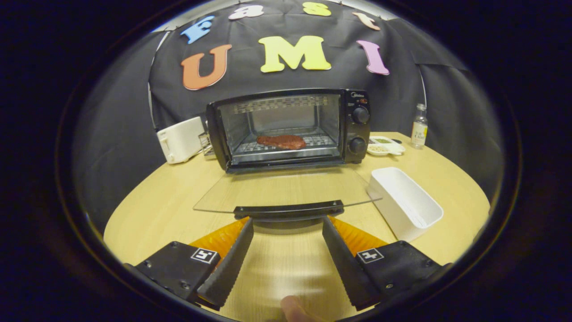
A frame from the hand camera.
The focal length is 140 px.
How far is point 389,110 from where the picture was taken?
roughly 0.630 metres

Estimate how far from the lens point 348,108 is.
roughly 0.248 metres

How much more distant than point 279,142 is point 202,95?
roughly 0.212 metres

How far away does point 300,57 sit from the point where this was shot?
roughly 0.514 metres

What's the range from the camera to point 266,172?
roughly 0.330 metres

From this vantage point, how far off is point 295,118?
roughly 0.489 metres

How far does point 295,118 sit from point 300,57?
roughly 0.426 metres

